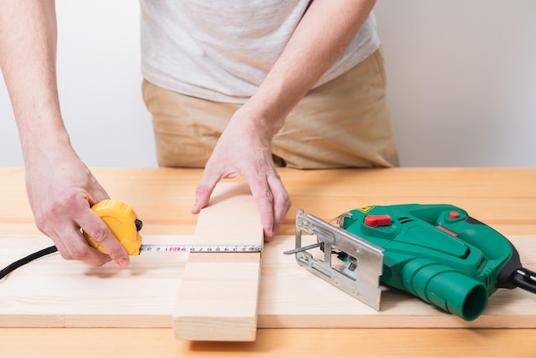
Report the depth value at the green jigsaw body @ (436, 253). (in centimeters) 91.7 centimeters
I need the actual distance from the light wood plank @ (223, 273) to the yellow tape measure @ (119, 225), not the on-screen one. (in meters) 0.135 meters
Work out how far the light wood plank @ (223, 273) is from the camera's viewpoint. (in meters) 0.951 meters
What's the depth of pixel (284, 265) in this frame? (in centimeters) 100.1 centimeters
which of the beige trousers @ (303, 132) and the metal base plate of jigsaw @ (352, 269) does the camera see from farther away the beige trousers
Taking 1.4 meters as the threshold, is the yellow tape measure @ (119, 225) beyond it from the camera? no
